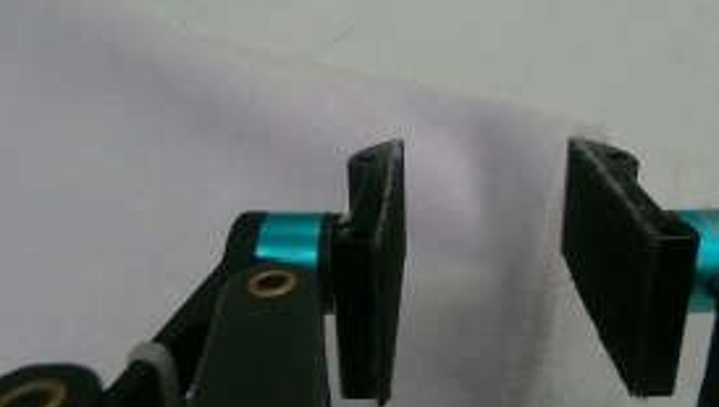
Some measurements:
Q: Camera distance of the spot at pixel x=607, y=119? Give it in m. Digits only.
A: 0.172
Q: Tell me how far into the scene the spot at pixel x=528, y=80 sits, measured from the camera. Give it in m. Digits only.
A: 0.188
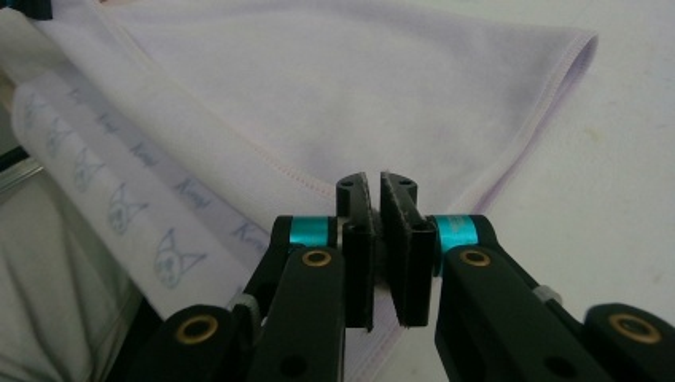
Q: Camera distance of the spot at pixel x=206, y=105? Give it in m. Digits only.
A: 0.222
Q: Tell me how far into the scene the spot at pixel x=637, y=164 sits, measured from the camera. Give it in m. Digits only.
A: 0.173
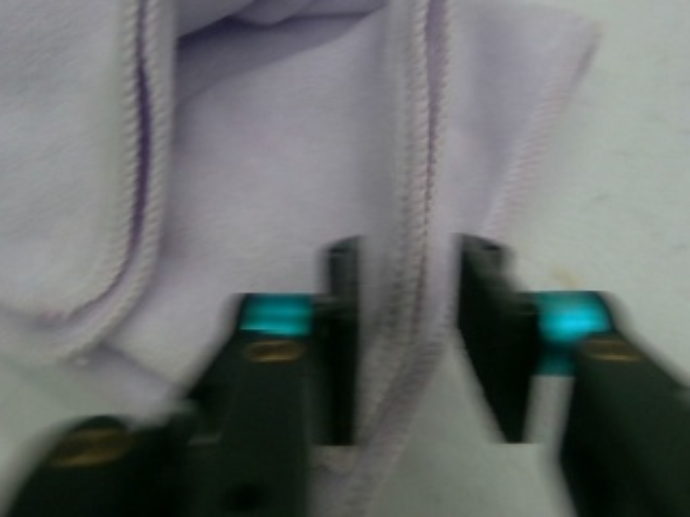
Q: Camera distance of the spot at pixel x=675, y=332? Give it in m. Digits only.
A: 0.125
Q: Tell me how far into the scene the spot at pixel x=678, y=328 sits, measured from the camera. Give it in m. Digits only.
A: 0.126
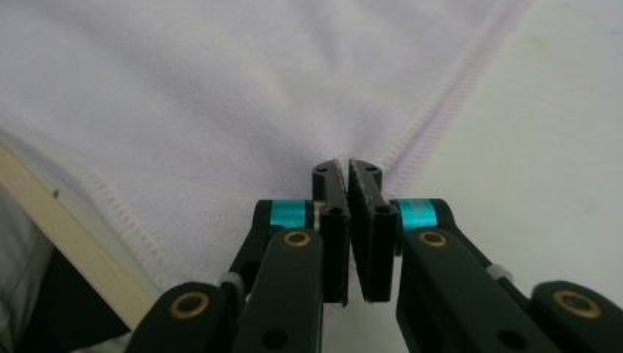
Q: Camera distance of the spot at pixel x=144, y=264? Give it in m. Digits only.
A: 0.102
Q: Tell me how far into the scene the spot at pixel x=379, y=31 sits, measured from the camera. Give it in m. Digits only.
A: 0.163
